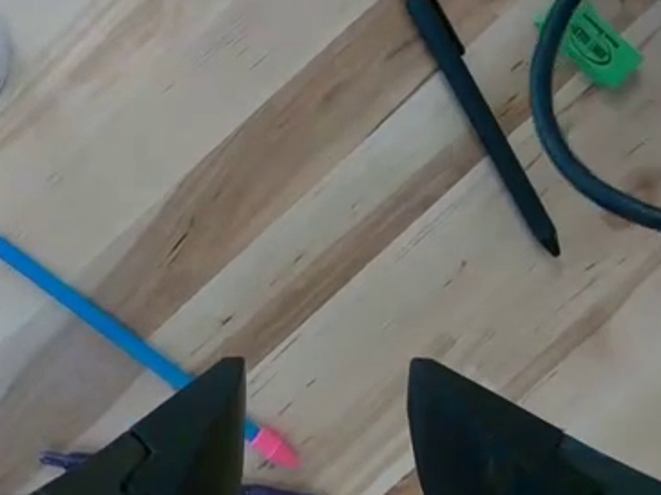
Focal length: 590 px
Operator: What is the lateral distance, with direction, from the gripper tips to the green eraser?
Robot: 0.136 m right.
Operator: Am I, at my fingertips, closer than 0.4 m to the black pen at <433, 26>?
Robot: Yes.
Operator: Tell me how far into the scene the green eraser sits, measured from the camera.
Robot: 0.274 m.
